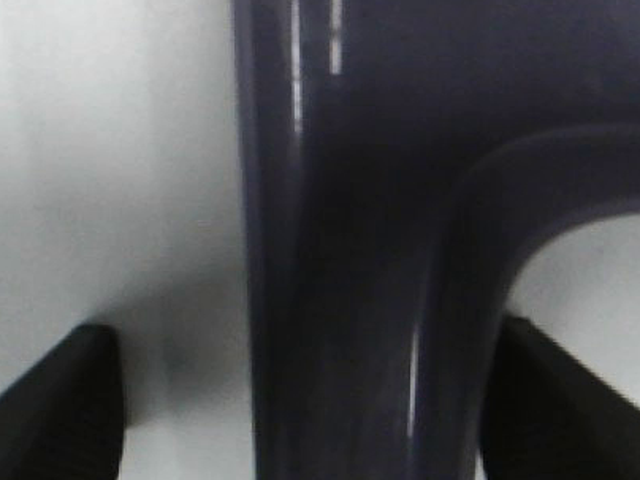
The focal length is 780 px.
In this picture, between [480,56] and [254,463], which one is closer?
[480,56]

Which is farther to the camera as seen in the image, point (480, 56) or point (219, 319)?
point (219, 319)

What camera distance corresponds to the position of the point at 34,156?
116mm

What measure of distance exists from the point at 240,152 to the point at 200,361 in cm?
4.1

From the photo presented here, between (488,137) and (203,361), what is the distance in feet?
0.202

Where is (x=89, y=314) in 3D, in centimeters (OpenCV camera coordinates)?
(-3.8, 1.2, 13.0)

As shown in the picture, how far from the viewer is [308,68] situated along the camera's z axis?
0.103 meters

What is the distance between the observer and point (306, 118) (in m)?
0.106

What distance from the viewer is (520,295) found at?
133 millimetres

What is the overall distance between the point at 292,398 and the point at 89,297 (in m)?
0.037

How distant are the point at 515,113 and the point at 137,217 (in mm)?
59

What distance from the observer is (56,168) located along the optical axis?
0.118 m

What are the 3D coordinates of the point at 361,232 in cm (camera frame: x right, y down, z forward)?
(0.6, -0.1, 11.3)

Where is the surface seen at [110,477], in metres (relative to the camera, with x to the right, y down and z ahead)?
(-0.030, 0.034, 0.115)

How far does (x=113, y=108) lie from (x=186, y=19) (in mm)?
17

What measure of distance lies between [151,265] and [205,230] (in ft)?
0.035

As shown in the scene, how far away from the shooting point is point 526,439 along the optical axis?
10.5 centimetres

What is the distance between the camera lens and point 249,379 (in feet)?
0.448

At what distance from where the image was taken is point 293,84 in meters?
0.104

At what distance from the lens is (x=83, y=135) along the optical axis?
116 millimetres

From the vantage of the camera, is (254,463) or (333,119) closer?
(333,119)
